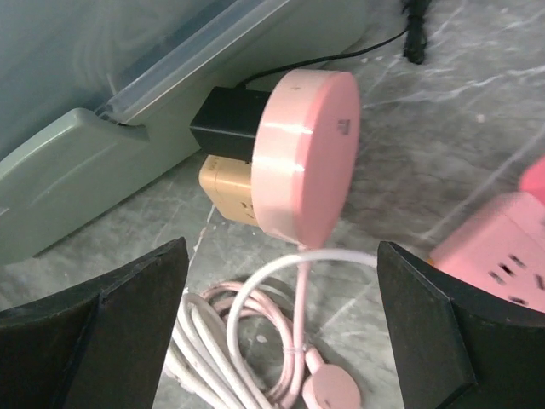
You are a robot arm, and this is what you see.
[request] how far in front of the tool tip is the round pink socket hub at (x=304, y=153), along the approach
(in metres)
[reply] 0.044 m.
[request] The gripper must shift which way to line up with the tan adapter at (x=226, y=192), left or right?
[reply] Left.
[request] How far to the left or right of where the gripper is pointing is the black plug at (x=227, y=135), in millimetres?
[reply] 32 mm left.
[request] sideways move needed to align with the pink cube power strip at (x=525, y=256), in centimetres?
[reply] 11.8 cm right.
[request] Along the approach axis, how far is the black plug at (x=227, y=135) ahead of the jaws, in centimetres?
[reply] 7.3 cm.
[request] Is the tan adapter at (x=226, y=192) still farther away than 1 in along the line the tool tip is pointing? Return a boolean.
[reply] True
